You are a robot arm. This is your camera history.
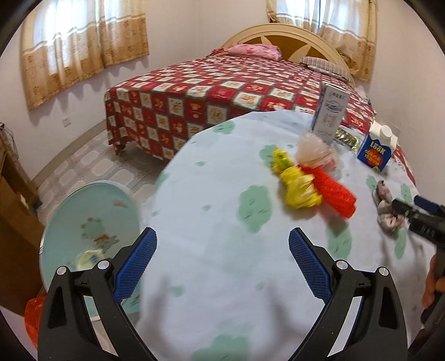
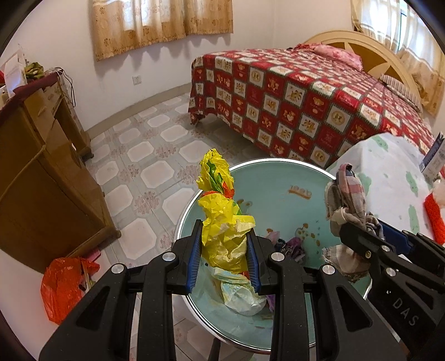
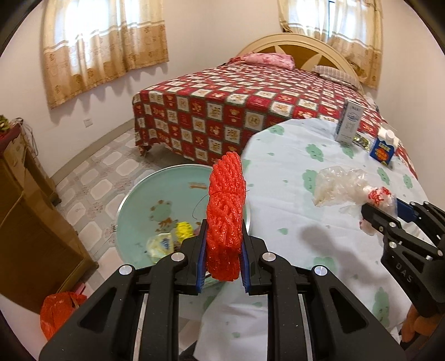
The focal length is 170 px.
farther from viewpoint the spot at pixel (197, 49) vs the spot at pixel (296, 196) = spot at pixel (197, 49)
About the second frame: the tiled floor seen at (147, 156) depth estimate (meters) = 1.111
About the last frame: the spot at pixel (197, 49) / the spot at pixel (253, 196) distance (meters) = 2.827
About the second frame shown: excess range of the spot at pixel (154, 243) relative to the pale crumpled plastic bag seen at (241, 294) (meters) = 0.521
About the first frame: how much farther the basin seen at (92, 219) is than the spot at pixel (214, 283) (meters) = 0.124
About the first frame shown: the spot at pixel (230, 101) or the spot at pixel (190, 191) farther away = spot at pixel (230, 101)
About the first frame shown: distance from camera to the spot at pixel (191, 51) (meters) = 2.193
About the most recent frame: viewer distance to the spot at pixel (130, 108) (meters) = 1.710
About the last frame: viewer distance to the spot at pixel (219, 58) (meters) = 2.316
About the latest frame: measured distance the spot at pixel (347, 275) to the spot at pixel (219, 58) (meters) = 3.091
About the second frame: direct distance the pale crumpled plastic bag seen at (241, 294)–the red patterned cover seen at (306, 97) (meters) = 0.642
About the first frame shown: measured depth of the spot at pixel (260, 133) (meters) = 0.320
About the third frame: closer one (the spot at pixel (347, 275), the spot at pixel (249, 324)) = spot at pixel (347, 275)
